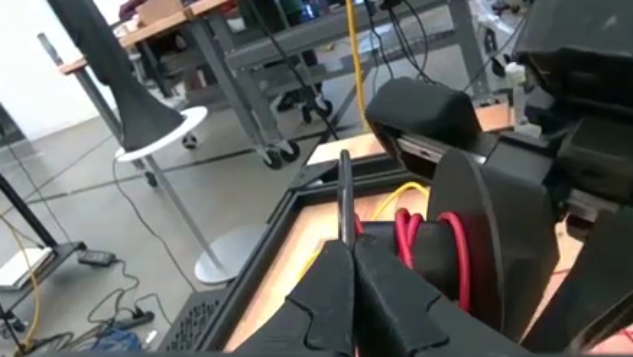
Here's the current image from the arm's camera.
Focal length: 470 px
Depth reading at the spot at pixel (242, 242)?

6.8 feet.

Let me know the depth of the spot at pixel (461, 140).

0.6 feet.

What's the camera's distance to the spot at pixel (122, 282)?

7.5 feet.

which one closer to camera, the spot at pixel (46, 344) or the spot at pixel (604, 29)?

The spot at pixel (604, 29).

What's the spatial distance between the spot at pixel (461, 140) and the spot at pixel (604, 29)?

0.3 feet.

